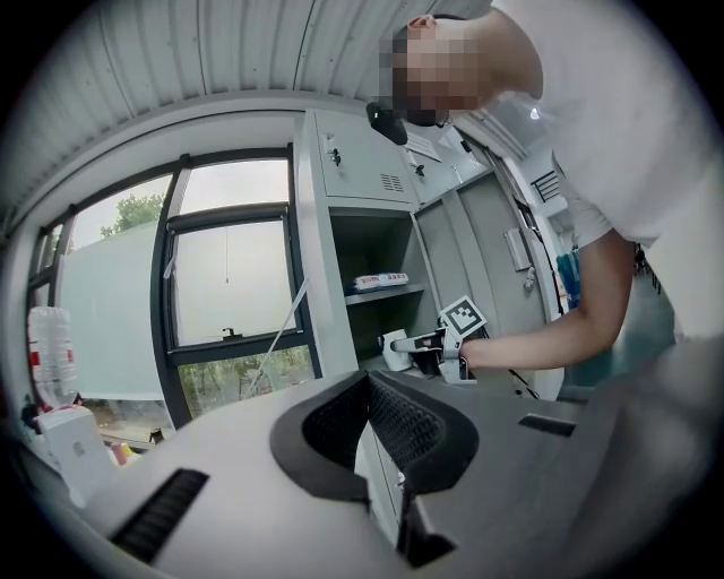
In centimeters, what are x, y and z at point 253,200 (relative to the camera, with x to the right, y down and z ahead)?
(-76.9, -61.7, 100.8)

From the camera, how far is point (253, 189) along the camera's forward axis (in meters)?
1.023

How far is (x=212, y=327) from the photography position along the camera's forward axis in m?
0.770

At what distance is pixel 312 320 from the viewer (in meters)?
0.815

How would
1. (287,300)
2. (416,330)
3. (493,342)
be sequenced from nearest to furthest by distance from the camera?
(493,342) → (416,330) → (287,300)

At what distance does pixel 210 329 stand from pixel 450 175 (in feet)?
4.737

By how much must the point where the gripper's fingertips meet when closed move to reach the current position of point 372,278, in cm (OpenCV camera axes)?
(1.5, -7.5, 29.3)

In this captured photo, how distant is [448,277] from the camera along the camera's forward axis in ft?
1.337

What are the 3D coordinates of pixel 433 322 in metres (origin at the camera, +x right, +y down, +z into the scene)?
(0.203, 0.100, 0.464)

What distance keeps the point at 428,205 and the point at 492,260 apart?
0.723 ft

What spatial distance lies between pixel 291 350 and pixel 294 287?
387 mm

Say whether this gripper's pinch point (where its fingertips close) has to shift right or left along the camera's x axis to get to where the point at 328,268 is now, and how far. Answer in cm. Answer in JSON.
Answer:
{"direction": "left", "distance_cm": 7.8}

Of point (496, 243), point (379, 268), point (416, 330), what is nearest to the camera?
point (496, 243)

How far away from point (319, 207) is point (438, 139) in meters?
1.935

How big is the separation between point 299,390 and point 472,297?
0.407 meters

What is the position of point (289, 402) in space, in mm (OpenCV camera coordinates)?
(-34, 53, 67)

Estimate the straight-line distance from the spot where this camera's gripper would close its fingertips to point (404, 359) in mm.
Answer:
292

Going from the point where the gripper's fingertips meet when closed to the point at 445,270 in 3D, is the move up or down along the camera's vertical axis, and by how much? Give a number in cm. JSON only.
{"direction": "up", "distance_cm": 9.8}

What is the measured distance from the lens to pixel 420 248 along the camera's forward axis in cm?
47.7

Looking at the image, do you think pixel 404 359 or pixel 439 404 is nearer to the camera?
pixel 439 404

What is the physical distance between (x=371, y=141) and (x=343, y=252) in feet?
1.462

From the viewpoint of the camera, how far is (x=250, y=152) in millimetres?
1043

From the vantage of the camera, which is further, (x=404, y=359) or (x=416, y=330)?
(x=416, y=330)

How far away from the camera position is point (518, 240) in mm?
279

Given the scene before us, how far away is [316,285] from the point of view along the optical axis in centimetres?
47.9

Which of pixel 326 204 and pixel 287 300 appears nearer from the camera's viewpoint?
pixel 326 204

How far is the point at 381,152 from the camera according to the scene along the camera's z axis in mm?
480
